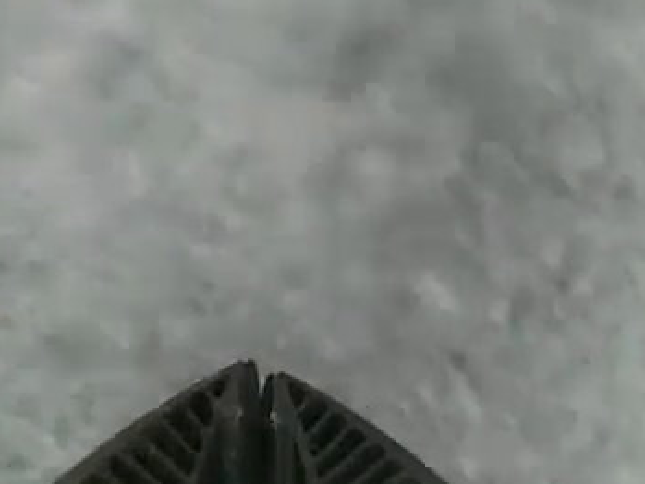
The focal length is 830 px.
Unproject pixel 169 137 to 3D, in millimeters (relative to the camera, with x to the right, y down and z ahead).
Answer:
(-24, -16, 131)

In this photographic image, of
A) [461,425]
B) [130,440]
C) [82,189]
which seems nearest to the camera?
[130,440]

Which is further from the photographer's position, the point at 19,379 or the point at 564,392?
the point at 564,392

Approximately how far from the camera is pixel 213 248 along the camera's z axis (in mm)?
133

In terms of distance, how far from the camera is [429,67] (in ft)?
0.48

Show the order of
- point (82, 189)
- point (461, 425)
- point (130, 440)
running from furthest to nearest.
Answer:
point (461, 425)
point (82, 189)
point (130, 440)

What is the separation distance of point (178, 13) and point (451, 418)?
8.3 cm

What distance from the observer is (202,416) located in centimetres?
11.7

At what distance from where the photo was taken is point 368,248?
0.14 meters

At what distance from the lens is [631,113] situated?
16.0 centimetres

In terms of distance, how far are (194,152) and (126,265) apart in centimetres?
2.1

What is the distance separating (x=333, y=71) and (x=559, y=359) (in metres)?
0.07

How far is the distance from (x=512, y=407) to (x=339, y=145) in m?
0.06

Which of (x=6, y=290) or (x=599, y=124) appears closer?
(x=6, y=290)

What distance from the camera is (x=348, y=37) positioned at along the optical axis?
5.57 inches

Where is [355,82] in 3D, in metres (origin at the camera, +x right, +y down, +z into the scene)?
(0.006, -0.027, 0.142)

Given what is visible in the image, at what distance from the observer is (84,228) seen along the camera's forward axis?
0.13 metres

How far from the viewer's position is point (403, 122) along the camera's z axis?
0.14 m

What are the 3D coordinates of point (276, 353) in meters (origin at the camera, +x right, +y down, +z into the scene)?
(-0.008, 0.018, 0.137)

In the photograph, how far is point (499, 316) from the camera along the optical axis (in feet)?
0.49

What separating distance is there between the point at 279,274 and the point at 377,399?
2.8cm

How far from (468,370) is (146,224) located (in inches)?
2.45

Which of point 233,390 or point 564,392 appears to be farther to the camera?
point 564,392
